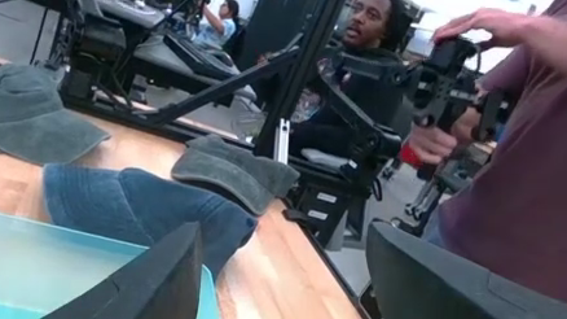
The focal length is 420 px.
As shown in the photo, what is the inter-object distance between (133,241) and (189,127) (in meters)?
0.462

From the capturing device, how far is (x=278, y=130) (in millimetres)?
819

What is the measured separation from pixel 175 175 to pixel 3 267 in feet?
1.086

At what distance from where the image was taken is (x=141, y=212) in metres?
0.397

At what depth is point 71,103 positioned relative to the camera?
680 mm

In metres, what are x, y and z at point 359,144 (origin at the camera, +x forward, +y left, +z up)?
(0.954, -0.165, 0.033)

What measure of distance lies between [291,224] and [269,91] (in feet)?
1.056

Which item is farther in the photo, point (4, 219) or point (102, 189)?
point (102, 189)

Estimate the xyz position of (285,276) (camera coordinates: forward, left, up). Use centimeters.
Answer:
(48.8, -0.1, -13.6)

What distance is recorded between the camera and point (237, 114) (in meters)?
0.970

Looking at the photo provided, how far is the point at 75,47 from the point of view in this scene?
64.6 centimetres

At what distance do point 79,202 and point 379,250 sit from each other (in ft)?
1.141

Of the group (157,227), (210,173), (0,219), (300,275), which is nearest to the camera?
(0,219)

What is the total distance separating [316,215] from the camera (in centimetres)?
93.4

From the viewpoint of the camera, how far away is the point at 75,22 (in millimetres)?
641

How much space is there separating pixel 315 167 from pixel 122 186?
1.885 ft

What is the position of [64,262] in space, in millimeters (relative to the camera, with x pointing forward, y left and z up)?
(291, 161, -75)

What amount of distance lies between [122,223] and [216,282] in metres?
0.111

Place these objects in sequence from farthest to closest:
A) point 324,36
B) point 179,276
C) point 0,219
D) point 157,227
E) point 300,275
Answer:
point 324,36
point 300,275
point 157,227
point 0,219
point 179,276

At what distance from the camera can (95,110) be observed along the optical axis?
69.9 centimetres

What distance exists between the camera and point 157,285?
70 millimetres

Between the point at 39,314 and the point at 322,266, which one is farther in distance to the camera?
the point at 322,266

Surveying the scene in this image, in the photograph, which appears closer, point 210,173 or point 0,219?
point 0,219
